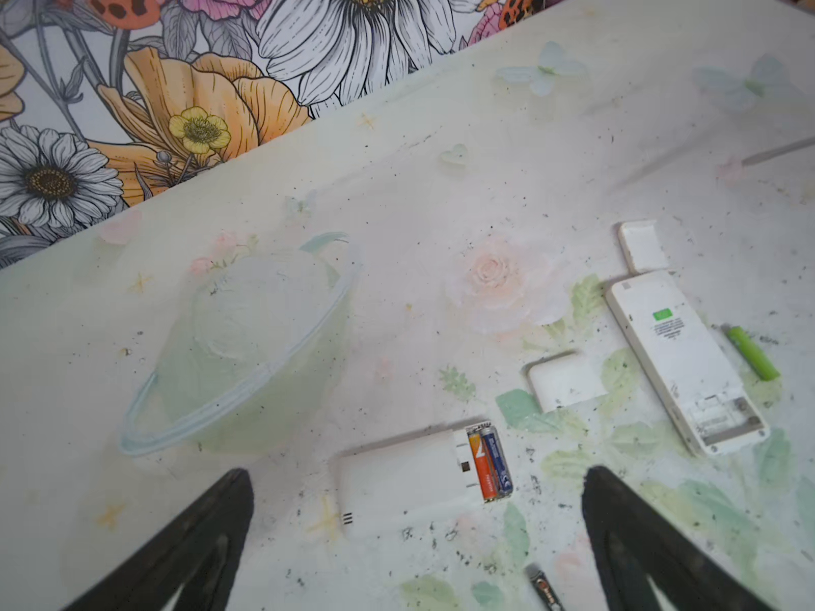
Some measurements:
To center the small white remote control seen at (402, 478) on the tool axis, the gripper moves 1 centimetre left and 15 centimetres down.
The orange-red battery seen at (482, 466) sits 18 centimetres from the gripper's fingertips.
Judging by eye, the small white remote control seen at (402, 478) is 26 centimetres from the camera.
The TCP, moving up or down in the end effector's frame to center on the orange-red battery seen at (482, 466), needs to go 14 centimetres down.
